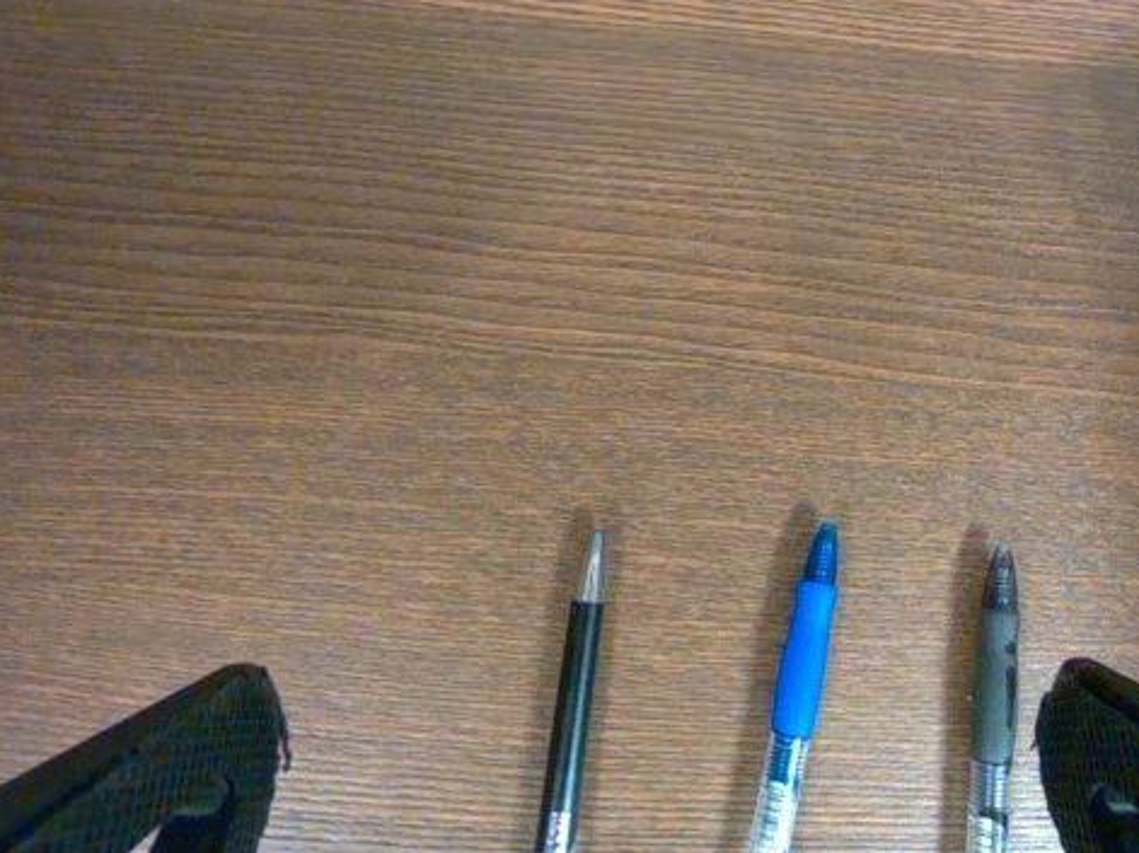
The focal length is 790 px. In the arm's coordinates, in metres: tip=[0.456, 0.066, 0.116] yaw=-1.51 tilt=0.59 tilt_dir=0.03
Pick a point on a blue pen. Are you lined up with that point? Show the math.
Blue pen: at (804, 663)
Going straight down, the gripper lands at: (659, 609)
Offset right in the picture ≈ 0.039 m
Offset up in the picture ≈ -0.013 m
Picture right, in the arm's axes = (cos(yaw), sin(yaw)) = (cos(-1.51), sin(-1.51)) = (0.061, -0.998)
Picture up, in the arm's axes = (-sin(yaw), cos(yaw)) = (0.998, 0.061)
Move = offset right · picture right + offset up · picture up = 0.039 · (0.061, -0.998) + (-0.013) · (0.998, 0.061) = (-0.011, -0.040) m
Target = tip + move = (0.456, 0.066) + (-0.011, -0.040) = (0.445, 0.026) m
Length of the move = √((-0.011)² + (-0.040)²) = 0.041 m
Lined up (within 0.02 m)? 0.041 ≥ 0.02, so no
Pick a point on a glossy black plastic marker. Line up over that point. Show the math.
Glossy black plastic marker: at (579, 668)
Going straight down, the gripper lands at: (659, 609)
Offset right in the picture ≈ -0.021 m
Offset up in the picture ≈ -0.016 m
Picture right, in the arm's axes = (cos(yaw), sin(yaw)) = (cos(-1.51), sin(-1.51)) = (0.061, -0.998)
Picture up, in the arm's axes = (-sin(yaw), cos(yaw)) = (0.998, 0.061)
Move = offset right · picture right + offset up · picture up = -0.021 · (0.061, -0.998) + (-0.016) · (0.998, 0.061) = (-0.017, 0.020) m
Target = tip + move = (0.456, 0.066) + (-0.017, 0.020) = (0.439, 0.086) m
Length of the move = √((-0.017)² + 0.020²) = 0.026 m
Lined up to begin with (within 0.02 m)? 0.026 ≥ 0.02, so no
